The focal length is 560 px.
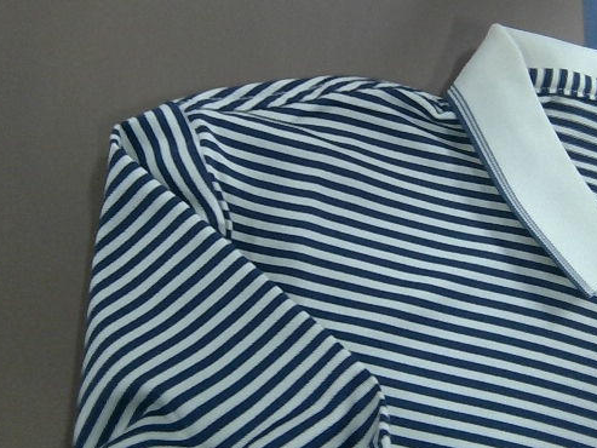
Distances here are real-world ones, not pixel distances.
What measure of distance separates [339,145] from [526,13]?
121 millimetres

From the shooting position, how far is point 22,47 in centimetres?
22.0

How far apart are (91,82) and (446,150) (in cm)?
14.4

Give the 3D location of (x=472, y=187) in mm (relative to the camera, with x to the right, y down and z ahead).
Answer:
(74, -16, 233)

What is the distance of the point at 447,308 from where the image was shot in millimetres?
217

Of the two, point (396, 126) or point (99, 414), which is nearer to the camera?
point (99, 414)

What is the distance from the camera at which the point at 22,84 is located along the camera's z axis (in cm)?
21.7

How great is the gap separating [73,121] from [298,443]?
142mm

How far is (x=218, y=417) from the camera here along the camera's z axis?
17.8 centimetres

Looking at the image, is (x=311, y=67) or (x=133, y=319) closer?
(x=133, y=319)

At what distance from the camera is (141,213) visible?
7.93 inches

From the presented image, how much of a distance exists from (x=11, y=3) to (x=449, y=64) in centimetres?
18.3

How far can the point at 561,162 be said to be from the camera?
0.233 meters

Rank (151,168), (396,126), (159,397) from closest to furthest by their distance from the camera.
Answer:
(159,397) → (151,168) → (396,126)

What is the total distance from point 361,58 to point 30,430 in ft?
0.615

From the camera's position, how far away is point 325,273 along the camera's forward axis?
21.1 centimetres

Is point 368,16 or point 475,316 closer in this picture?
point 475,316

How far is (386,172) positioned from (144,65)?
0.106 m

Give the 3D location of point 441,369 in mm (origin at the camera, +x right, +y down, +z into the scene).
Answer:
(53, 55, 210)

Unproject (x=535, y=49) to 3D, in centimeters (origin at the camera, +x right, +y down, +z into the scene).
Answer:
(10.4, -7.7, 24.0)

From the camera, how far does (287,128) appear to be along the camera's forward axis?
0.726ft

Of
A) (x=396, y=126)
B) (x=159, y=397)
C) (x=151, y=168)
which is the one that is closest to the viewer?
(x=159, y=397)

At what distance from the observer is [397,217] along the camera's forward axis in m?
0.225
